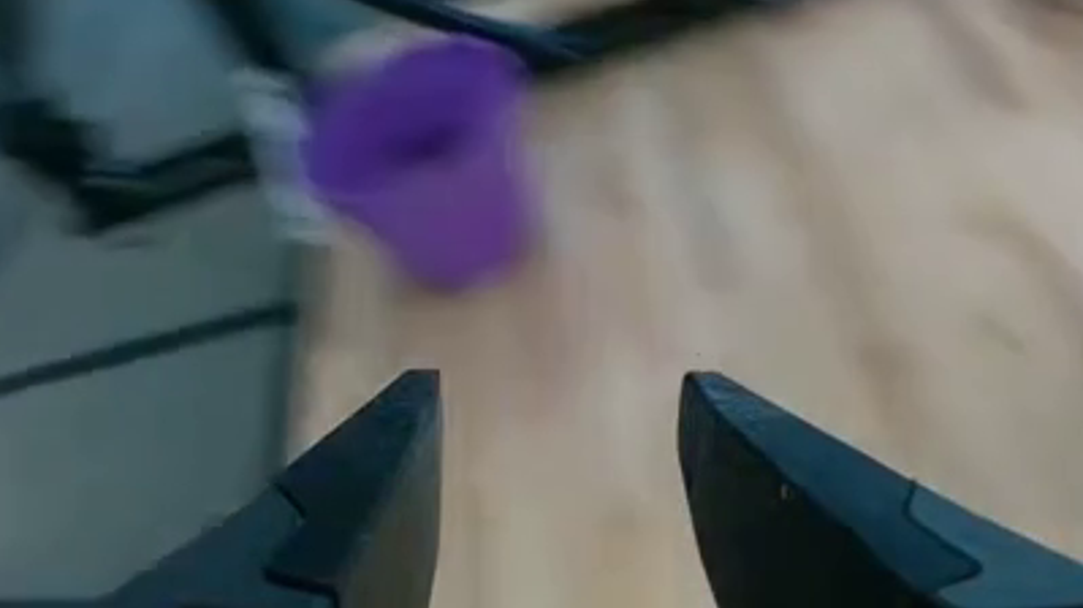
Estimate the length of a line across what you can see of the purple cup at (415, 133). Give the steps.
Physical span ~ 17.5 cm
Opposite edges: (409, 50), (428, 282)
Span in the image = sqrt((428 - 409)**2 + (282 - 50)**2) = 233 px
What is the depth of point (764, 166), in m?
0.63
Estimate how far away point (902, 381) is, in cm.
49.0
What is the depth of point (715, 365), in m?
0.54
